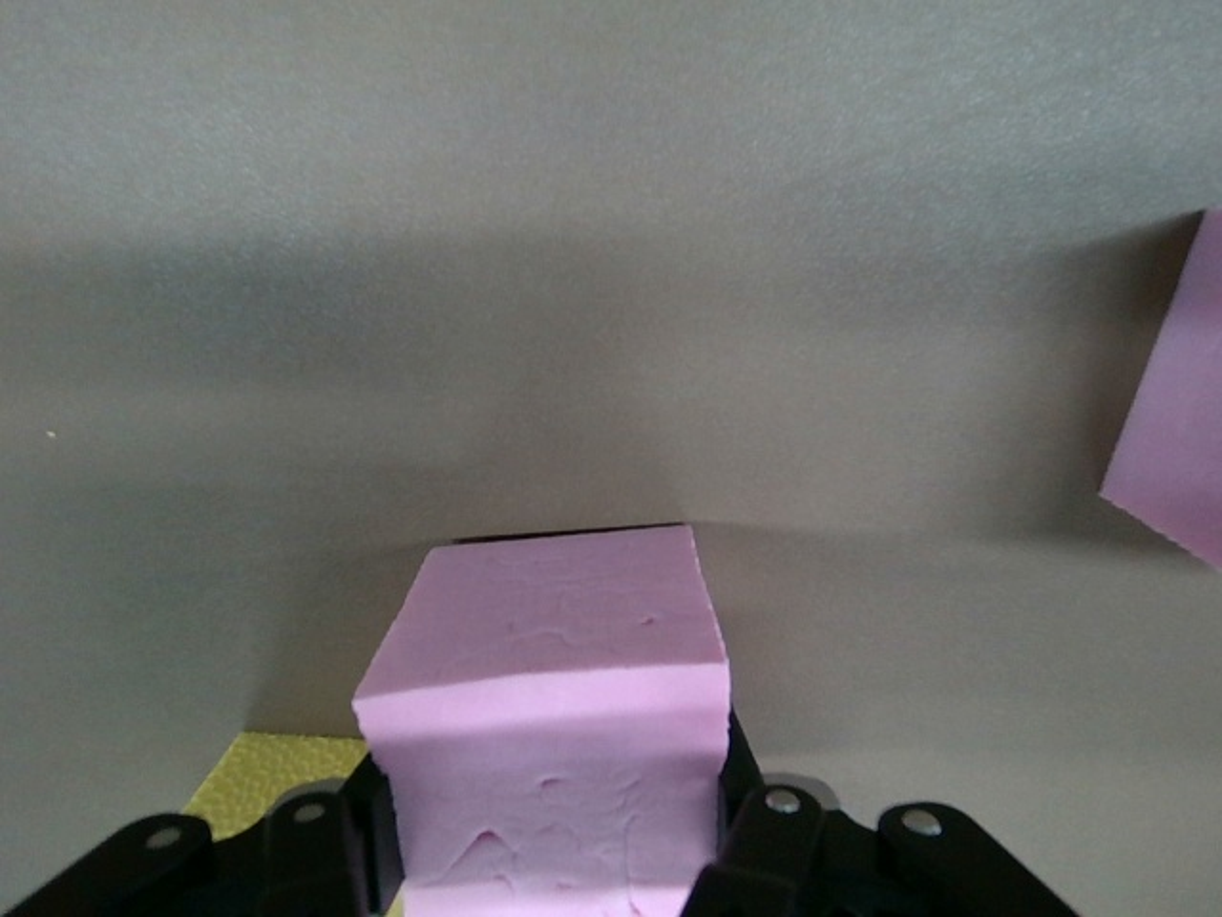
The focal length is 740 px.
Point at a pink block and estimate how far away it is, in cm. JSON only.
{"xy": [541, 702], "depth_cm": 11.7}
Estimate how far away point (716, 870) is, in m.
0.09
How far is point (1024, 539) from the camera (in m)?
0.17
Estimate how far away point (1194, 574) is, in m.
0.17
